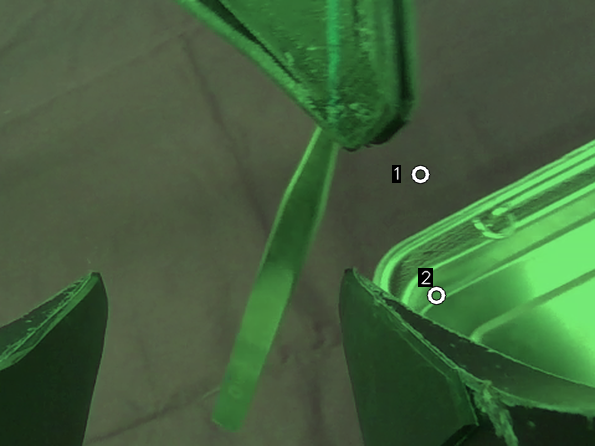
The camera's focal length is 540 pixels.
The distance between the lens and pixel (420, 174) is 375 millimeters.
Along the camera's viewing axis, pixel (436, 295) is 327 millimeters out.
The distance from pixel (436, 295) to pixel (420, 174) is 89 millimeters.
